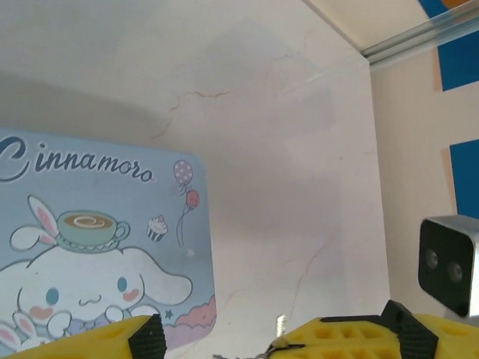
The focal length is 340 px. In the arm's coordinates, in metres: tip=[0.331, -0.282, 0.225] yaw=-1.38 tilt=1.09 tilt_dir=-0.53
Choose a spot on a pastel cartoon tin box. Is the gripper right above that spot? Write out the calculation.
Pastel cartoon tin box: pixel (95, 223)
Spot straight below the gripper: (83, 312)
Gap right in the image ≈ -0.001 m
Gap up in the image ≈ 0.048 m
Image right, in the arm's axes = (cos(yaw), sin(yaw)) = (cos(-1.38), sin(-1.38)) = (0.190, -0.982)
Image up, in the arm's axes = (-sin(yaw), cos(yaw)) = (0.982, 0.190)
Move = gap right × image right + gap up × image up = -0.001 × (0.190, -0.982) + 0.048 × (0.982, 0.190) = (0.047, 0.010) m
Goal = tip + move = (0.331, -0.282) + (0.047, 0.010) = (0.378, -0.272) m
Length of the move = √(0.047² + 0.010²) = 0.048 m
Lined up (within 0.02 m)? 0.048 ≥ 0.02, so no
